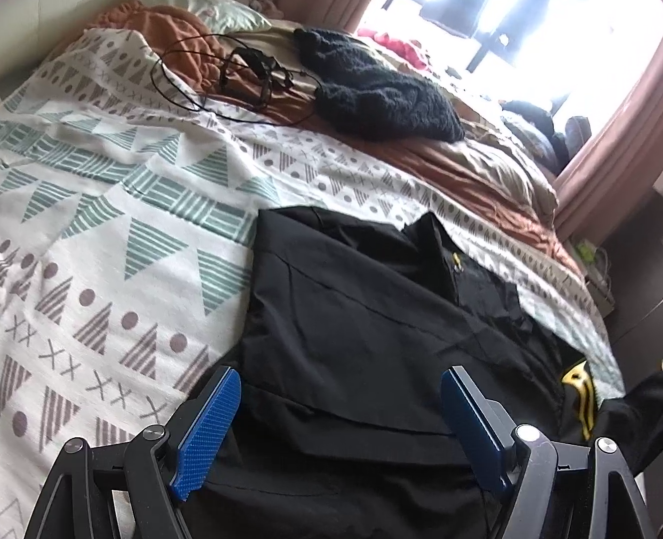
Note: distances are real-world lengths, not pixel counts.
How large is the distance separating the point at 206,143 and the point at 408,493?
0.458 metres

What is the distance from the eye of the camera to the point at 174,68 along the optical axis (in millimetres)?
451

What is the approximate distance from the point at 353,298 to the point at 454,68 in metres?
1.906

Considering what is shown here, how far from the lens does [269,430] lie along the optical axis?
0.587 feet

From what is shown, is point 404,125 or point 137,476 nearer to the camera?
point 137,476

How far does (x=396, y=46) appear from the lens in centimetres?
118.7

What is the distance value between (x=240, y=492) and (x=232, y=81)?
2.210 ft

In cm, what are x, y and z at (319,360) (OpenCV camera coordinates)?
(-1.0, 7.1, 23.4)

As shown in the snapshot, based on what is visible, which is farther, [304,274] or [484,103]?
[484,103]

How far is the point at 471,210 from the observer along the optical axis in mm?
651

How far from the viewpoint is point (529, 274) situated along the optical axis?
58.4cm

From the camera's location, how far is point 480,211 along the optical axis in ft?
2.227

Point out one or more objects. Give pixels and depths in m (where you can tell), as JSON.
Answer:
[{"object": "bright window", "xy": [510, 2]}, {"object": "yellow emblem", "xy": [582, 399], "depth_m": 0.310}, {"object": "black garment", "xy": [360, 330], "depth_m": 0.275}, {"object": "patterned blanket", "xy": [86, 217], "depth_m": 0.225}]

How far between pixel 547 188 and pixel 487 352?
943 millimetres

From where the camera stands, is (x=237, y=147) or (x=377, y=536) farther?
(x=237, y=147)

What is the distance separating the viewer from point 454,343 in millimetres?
317

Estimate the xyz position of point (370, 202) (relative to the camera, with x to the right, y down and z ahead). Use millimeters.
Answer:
(62, -108, 482)

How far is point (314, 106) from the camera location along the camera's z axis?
1.903 feet
